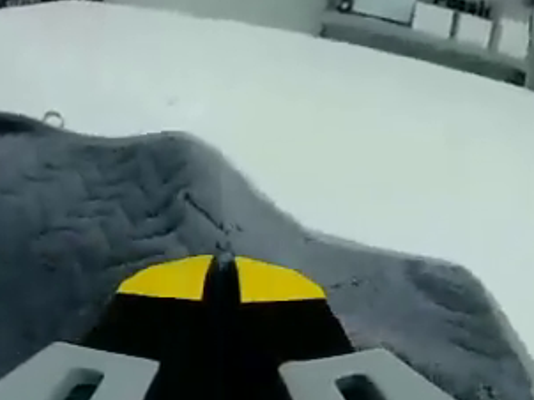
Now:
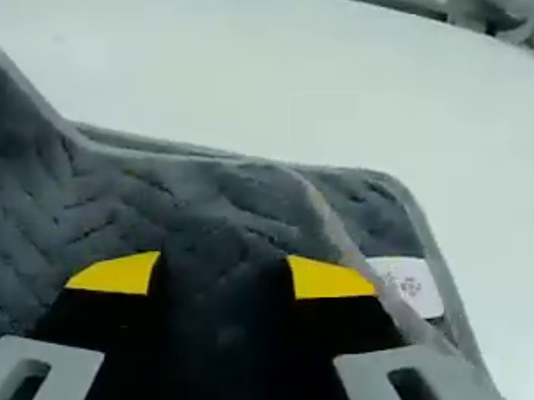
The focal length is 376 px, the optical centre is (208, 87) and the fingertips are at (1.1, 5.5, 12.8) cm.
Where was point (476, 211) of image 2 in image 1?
[531, 287]
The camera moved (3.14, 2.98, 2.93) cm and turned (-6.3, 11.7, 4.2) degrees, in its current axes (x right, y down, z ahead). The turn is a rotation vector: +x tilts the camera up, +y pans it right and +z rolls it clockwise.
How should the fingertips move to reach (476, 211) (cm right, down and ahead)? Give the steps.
Match in image 1: (531, 287)
Lens distortion: too large to triangulate
Depth ≈ 17.0 cm
Right of the camera ≈ 15.7 cm
Down from the camera ≈ 7.3 cm
From the fingertips = (right, down, depth) - fingertips = (15.7, 7.3, 17.0) - (1.1, 5.5, 12.8) = (14.6, 1.8, 4.2) cm
Between the fingers? no
